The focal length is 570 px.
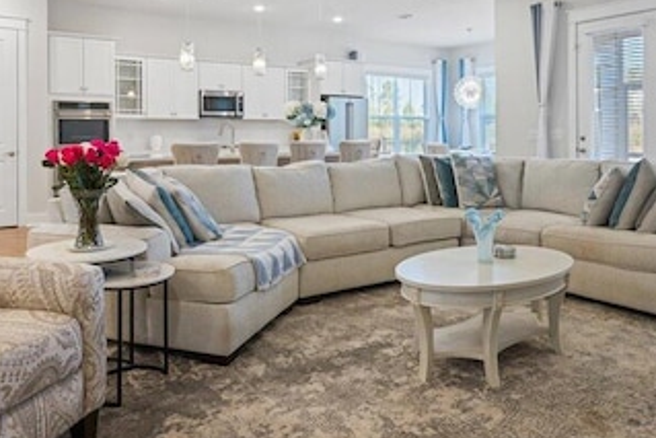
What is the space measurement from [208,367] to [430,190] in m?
2.78

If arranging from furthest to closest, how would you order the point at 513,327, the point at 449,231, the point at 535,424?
the point at 449,231 → the point at 513,327 → the point at 535,424

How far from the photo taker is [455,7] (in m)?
7.86

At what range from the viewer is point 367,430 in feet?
7.59

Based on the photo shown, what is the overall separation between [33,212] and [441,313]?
5257 mm

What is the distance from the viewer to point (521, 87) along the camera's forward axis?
23.0ft

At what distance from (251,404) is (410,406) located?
0.65 metres

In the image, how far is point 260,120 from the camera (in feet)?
29.5

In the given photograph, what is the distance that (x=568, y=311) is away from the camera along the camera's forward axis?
12.3 feet

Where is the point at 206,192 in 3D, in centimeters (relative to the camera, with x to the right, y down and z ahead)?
(-86, -21, 402)

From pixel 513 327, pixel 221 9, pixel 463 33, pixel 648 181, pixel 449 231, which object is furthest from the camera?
pixel 463 33

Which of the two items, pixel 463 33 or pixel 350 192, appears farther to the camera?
pixel 463 33

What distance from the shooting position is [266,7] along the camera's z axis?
764 cm

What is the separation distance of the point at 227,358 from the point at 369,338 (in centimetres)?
80

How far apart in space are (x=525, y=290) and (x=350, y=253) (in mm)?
1503

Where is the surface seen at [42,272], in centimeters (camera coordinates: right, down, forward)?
(-102, 18, 205)

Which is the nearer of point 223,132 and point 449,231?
point 449,231

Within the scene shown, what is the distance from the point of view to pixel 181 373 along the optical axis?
2.85 metres

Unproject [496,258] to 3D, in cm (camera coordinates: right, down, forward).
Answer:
(89, 18, 315)

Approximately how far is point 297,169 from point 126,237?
6.42 feet

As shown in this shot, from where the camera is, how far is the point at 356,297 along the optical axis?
407 centimetres

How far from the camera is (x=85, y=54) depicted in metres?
6.99

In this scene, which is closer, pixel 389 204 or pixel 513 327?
pixel 513 327
